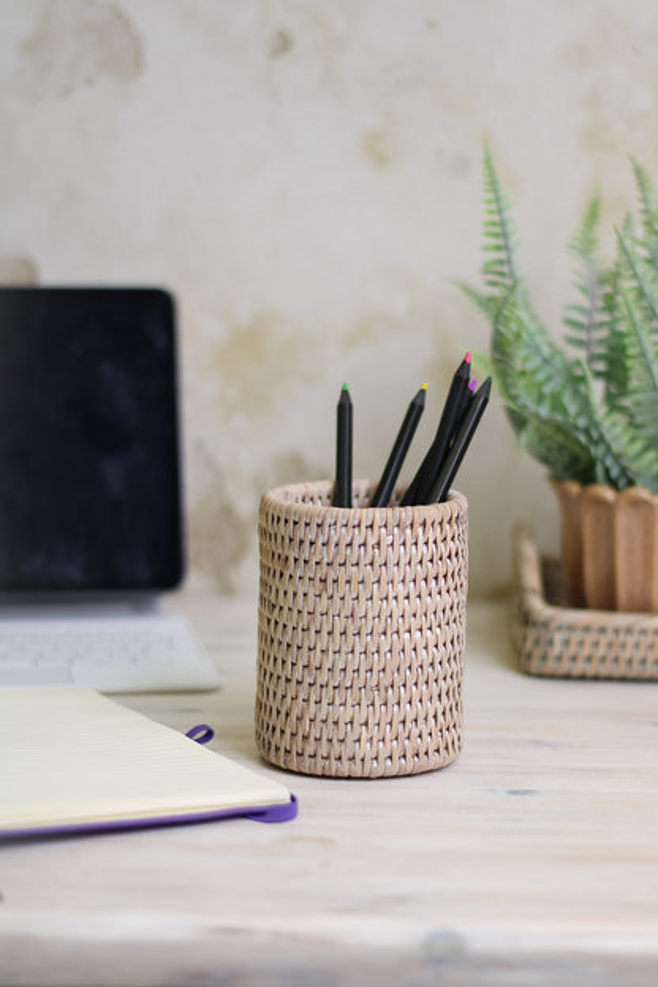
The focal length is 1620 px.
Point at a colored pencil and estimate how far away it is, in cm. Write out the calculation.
Location: (440, 438)
Edge pixels: (415, 503), (470, 355)
Span in pixels = sqrt((470 - 415)^2 + (503 - 355)^2) = 158 px
Real span ≈ 6.5 cm
Distance from the camera = focal length * real span / span in pixels = 1620 * 6.5 / 158 = 66.6 cm
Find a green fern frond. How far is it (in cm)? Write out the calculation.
Location: (497, 231)
Edge pixels: (487, 147), (503, 291)
Span in pixels = sqrt((503 - 487)^2 + (291 - 147)^2) = 145 px
Real span ≈ 7.3 cm
Distance from the camera = focal length * real span / span in pixels = 1620 * 7.3 / 145 = 81.6 cm
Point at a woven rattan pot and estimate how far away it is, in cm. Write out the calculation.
Location: (359, 633)
Edge pixels: (359, 481), (363, 775)
Span in pixels = sqrt((363 - 359)^2 + (775 - 481)^2) = 294 px
Real span ≈ 11.4 cm
Distance from the camera = focal length * real span / span in pixels = 1620 * 11.4 / 294 = 62.8 cm
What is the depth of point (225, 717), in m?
0.703
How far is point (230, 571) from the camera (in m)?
0.952
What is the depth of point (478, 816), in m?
0.600
